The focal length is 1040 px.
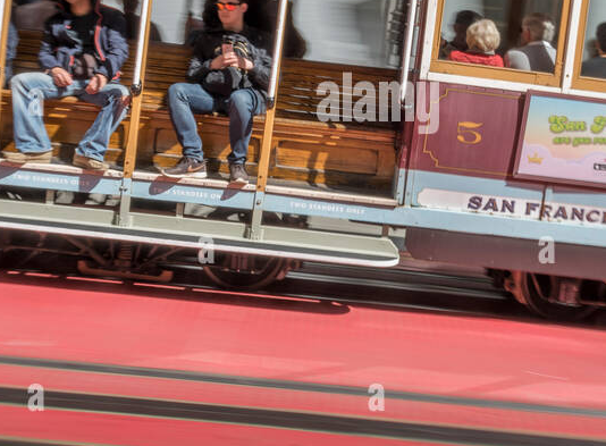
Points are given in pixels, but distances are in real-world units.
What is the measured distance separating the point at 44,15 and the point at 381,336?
375 centimetres

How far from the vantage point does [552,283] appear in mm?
8113

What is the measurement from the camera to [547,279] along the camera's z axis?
8161mm

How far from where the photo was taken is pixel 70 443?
494 centimetres

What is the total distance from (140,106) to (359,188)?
1.77 m

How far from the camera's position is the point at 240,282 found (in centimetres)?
797

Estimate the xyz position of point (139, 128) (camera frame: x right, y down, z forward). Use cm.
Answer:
(-120, -70, 774)

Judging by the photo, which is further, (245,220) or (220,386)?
(245,220)

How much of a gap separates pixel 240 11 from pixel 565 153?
8.58 feet

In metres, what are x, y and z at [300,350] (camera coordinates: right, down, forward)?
(-0.01, 0.80, 6.63)

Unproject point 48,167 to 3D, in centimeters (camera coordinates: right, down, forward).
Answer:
(-181, -40, 753)

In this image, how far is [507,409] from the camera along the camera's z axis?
5.97 metres

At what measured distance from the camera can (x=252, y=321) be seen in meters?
7.19

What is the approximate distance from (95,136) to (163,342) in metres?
1.82

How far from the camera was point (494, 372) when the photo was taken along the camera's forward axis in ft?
21.7

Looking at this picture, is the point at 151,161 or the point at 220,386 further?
the point at 151,161

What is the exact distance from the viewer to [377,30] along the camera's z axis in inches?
361

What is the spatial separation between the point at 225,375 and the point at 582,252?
9.84ft

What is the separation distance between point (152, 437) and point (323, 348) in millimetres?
1858

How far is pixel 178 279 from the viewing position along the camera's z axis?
8.14 m

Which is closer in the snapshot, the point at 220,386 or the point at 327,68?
the point at 220,386
